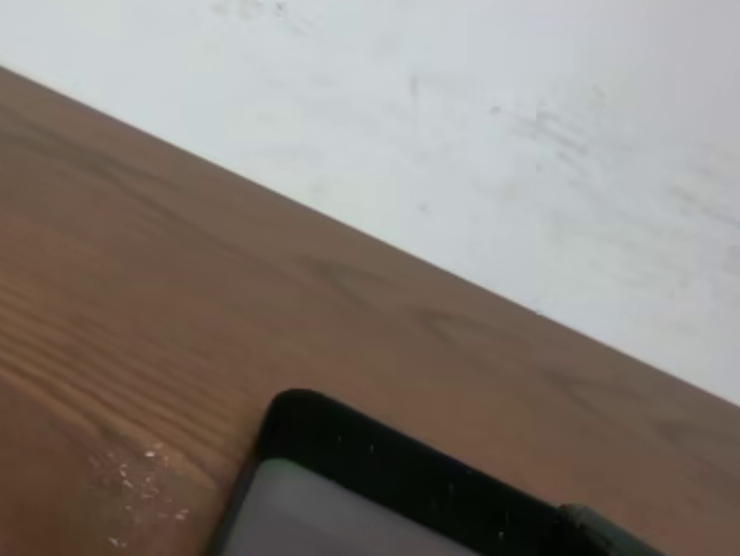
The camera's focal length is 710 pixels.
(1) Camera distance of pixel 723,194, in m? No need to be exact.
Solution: 0.58 metres
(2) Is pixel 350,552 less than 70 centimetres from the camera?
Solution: Yes
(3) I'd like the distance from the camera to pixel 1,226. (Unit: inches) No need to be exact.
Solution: 16 inches
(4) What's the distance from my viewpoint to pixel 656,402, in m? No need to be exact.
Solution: 0.60 metres
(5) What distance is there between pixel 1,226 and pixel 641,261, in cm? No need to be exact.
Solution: 49 centimetres
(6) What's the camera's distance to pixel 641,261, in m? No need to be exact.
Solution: 0.61 metres
